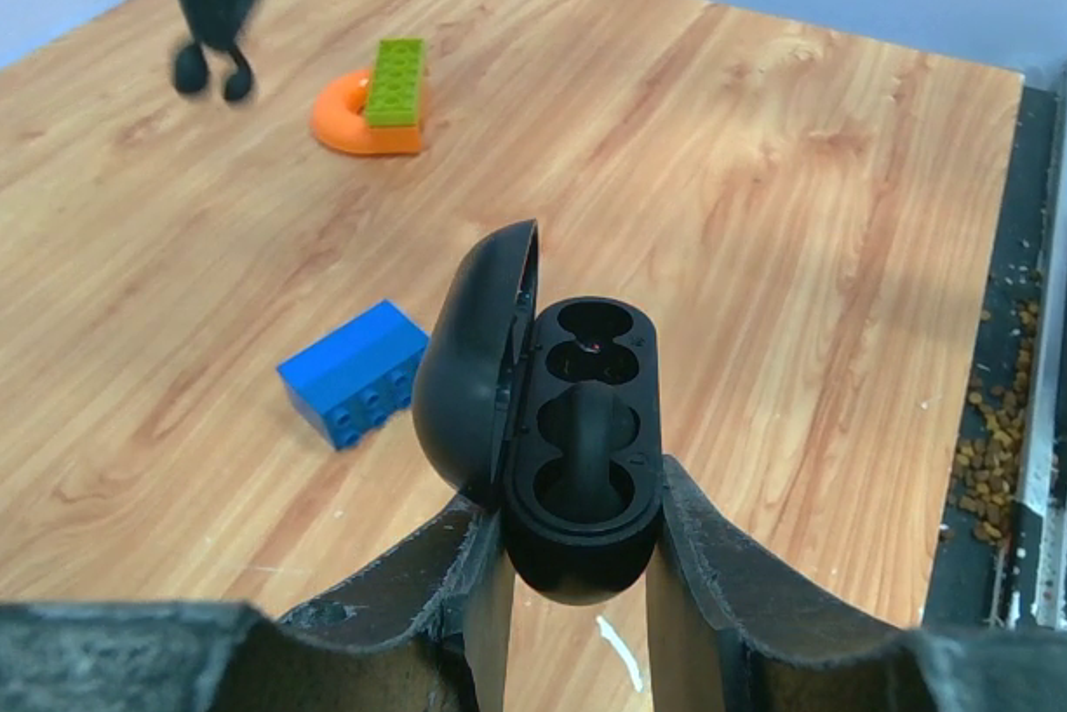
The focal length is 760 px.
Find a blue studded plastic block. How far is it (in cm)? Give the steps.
Position in the image: (348, 376)
Edges: (336, 331), (388, 415)
Apparent size = √((388 - 336)² + (415 - 331)²) = 99 px
Physical size ≈ 4.8 cm
Depth = focal length · physical size / apparent size = 760 · 4.8 / 99 = 36.8 cm
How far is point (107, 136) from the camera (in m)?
0.512
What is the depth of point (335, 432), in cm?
34.8
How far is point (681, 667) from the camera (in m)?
0.094
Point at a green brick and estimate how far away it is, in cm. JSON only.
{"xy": [395, 86], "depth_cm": 50.1}
